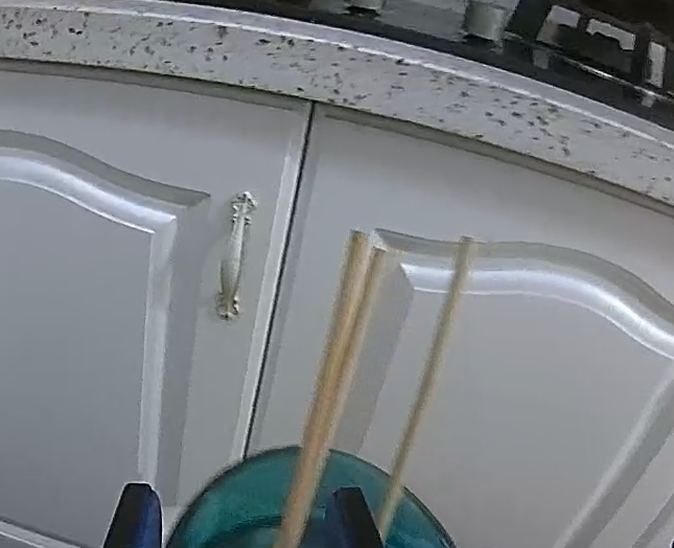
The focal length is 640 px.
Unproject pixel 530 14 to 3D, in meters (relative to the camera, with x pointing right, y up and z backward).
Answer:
(0.222, 0.292, -0.662)

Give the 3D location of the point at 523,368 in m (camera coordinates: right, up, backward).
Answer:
(0.156, -0.075, -0.518)

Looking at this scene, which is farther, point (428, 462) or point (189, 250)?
point (428, 462)

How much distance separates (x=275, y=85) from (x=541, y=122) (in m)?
0.17

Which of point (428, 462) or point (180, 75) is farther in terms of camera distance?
point (428, 462)

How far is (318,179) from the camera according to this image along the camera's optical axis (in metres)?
0.46

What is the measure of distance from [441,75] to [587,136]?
0.10 meters

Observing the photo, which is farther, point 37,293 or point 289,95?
point 37,293

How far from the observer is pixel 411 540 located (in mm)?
233

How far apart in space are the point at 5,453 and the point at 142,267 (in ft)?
1.04

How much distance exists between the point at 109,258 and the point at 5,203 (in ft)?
0.33

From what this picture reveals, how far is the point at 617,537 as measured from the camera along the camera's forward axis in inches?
24.03

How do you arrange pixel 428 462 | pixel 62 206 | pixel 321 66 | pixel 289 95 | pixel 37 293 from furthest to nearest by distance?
pixel 428 462
pixel 37 293
pixel 62 206
pixel 289 95
pixel 321 66

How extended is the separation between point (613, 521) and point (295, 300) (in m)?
0.41

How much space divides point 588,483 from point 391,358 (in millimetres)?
250

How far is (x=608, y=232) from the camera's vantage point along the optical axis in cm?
45.5

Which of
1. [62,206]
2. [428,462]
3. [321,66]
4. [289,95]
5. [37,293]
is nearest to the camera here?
[321,66]

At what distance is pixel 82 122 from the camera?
1.446ft

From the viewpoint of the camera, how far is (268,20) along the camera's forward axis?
0.43 meters

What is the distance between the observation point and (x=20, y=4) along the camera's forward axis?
1.260 ft

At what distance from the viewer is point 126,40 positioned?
390 mm

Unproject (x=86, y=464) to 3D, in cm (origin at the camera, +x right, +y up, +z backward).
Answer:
(-26.1, -19.8, -61.9)

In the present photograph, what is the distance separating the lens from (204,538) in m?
0.21
